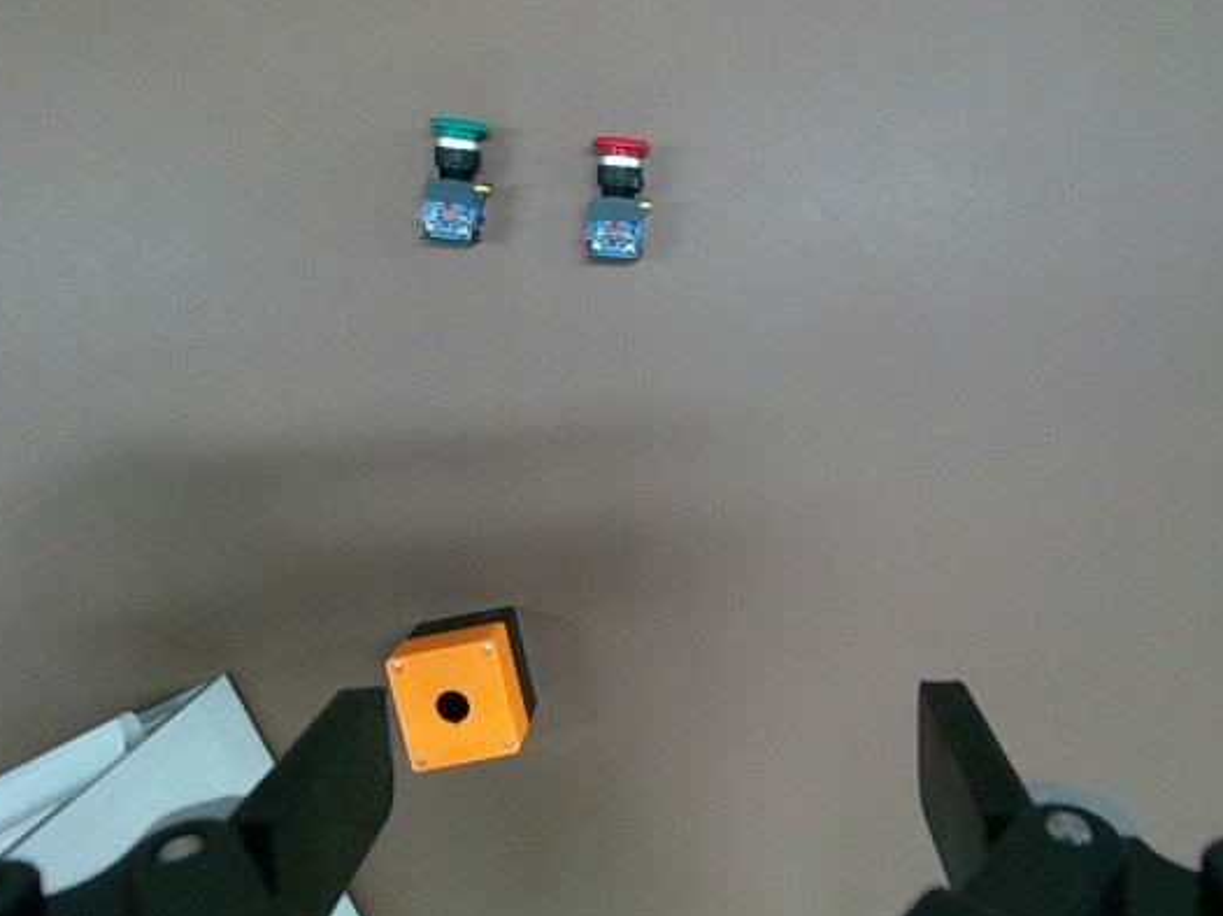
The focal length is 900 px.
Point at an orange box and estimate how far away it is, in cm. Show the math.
Position in the image: (459, 673)
Opposite edges: (448, 620), (476, 759)
Apparent size = sqrt((476 - 448)**2 + (759 - 620)**2) = 142 px
Actual size ~ 9.3 cm
Distance from the camera = focal length * actual size / apparent size = 900 * 9.3 / 142 = 58.9 cm
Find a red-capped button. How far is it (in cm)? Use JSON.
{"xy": [612, 147], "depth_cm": 57.4}
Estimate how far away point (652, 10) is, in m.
0.590
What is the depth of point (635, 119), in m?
0.598
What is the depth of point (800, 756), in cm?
64.8
